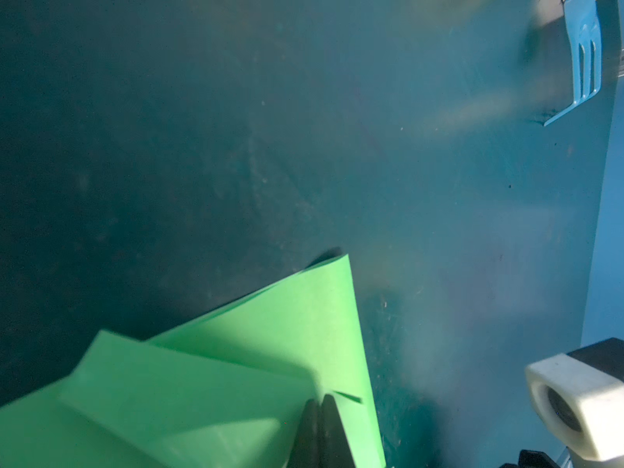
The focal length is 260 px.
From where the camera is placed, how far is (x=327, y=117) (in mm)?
94

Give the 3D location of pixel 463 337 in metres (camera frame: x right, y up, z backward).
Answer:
(0.099, -0.064, -0.165)

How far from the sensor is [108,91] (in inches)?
2.35

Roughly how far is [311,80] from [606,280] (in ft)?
2.160

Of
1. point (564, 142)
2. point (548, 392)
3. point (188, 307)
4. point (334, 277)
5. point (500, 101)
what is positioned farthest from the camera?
point (564, 142)

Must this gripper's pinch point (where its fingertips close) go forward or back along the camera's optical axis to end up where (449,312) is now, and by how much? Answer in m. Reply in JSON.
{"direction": "forward", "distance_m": 0.061}

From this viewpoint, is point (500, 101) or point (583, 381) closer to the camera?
point (583, 381)

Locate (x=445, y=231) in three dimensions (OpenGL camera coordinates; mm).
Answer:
(75, 1, -145)

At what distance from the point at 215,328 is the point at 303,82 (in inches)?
2.99

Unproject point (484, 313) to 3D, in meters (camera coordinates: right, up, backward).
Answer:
(0.124, -0.054, -0.182)

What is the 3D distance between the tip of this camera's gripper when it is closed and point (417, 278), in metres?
0.074

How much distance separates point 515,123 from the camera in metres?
0.195

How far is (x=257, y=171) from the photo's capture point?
0.260 ft

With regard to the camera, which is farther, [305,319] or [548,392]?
[548,392]

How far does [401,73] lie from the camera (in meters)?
0.116

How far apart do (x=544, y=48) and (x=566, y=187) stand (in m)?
0.164

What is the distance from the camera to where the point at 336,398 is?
0.321ft

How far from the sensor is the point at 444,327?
14.9cm

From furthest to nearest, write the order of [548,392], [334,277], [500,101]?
[500,101], [548,392], [334,277]

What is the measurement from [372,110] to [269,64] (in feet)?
0.148

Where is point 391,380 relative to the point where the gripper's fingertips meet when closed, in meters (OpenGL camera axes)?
(0.037, -0.010, -0.032)

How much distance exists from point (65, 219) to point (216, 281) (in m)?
0.034

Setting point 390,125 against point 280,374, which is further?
point 390,125

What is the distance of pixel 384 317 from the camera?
117 millimetres

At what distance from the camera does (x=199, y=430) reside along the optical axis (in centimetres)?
6.9

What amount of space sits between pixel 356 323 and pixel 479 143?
13.6cm

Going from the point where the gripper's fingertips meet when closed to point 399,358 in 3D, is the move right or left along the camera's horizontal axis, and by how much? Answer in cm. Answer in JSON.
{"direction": "right", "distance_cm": 4.2}
